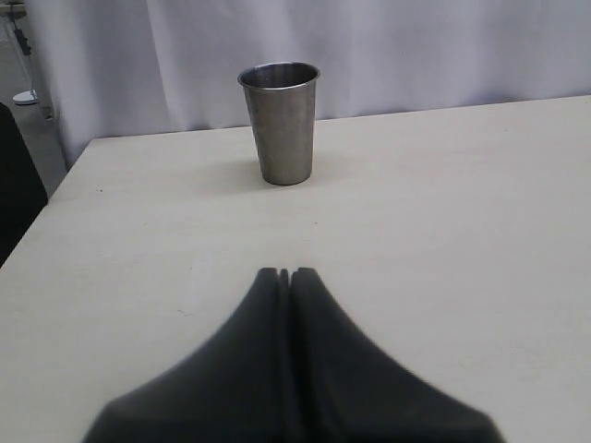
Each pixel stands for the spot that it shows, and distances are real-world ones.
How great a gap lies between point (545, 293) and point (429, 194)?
0.150 meters

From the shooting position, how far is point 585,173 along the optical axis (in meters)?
0.478

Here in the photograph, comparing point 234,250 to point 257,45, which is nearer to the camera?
point 234,250

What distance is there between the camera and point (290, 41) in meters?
0.587

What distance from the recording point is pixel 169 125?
65.1cm

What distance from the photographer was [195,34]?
57.2cm

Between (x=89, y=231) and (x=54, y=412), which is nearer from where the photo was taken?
(x=54, y=412)

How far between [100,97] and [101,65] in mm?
45

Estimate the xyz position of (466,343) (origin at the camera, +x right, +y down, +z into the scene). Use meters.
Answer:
(0.121, 0.100, 0.320)

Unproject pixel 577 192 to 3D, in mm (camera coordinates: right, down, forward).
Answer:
(278, -8, 449)

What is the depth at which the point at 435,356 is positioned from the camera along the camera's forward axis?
31.4cm

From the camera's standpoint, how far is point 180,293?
37.2cm

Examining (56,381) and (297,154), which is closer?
(56,381)

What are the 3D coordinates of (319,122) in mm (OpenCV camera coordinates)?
(37, -112, 648)

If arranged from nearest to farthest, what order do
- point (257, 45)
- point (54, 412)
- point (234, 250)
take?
point (54, 412) → point (234, 250) → point (257, 45)

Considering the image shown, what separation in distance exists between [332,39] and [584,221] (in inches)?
14.07

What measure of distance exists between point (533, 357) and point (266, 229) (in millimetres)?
239

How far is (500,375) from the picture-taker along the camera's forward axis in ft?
1.020

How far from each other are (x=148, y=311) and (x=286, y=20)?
1.280ft

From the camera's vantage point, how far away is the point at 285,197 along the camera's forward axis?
1.577 feet

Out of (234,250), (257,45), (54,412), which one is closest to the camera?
(54,412)

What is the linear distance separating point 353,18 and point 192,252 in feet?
1.181

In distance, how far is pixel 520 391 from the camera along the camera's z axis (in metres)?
0.306
